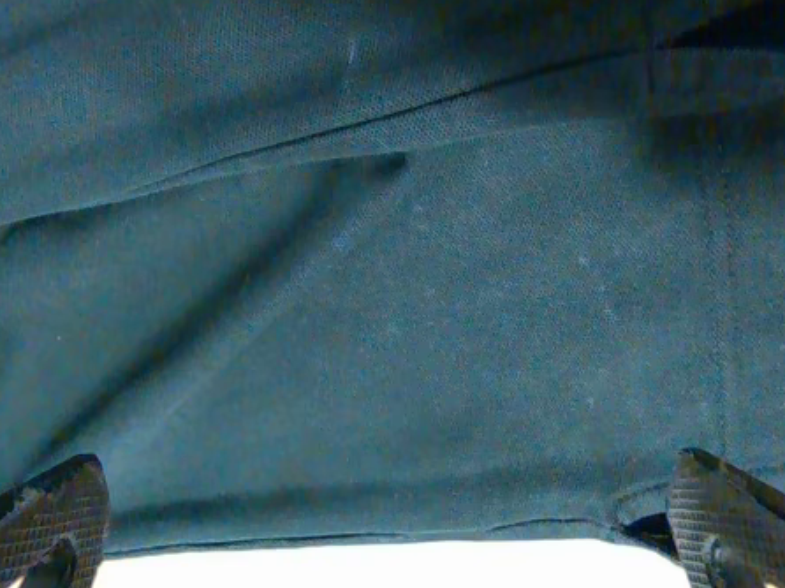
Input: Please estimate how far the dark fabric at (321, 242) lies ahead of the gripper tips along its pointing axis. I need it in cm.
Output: 7.8 cm
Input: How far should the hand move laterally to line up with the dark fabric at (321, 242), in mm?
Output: left: 18 mm
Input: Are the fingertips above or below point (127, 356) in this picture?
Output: below
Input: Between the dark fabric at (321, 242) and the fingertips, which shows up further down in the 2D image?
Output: the fingertips
